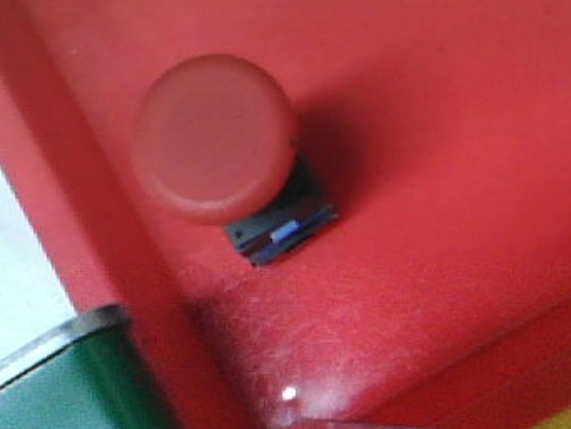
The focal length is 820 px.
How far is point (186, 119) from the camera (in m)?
0.190
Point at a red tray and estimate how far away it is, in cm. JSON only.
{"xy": [570, 144], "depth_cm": 24.6}
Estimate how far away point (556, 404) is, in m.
0.213
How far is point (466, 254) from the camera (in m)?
0.249
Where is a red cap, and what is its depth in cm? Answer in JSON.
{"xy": [212, 144], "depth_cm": 18.9}
